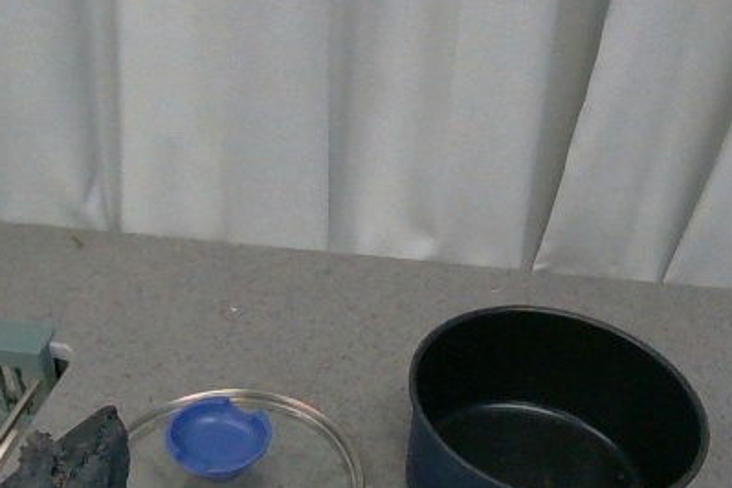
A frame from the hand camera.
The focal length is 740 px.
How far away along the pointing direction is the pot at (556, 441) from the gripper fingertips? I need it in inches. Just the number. 12.2
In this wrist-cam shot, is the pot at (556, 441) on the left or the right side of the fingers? right
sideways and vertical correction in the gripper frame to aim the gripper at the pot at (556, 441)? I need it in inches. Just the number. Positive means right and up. [5.0, -10.6]
